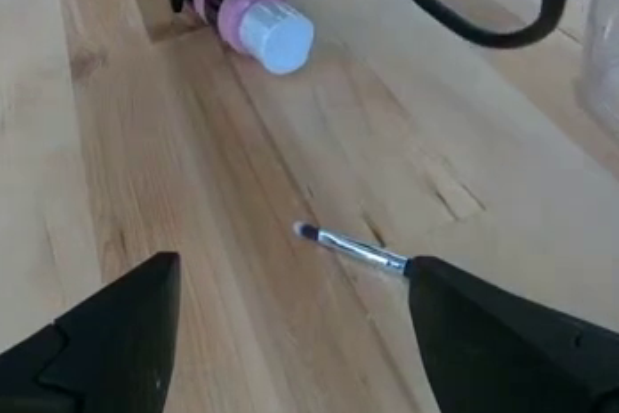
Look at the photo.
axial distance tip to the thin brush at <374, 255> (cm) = 7
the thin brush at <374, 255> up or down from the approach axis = down
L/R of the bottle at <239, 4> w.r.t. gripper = left
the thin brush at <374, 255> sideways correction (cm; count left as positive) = -3
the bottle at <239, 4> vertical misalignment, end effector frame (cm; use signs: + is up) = 4
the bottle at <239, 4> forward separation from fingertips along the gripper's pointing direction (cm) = 17
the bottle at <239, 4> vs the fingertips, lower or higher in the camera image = higher
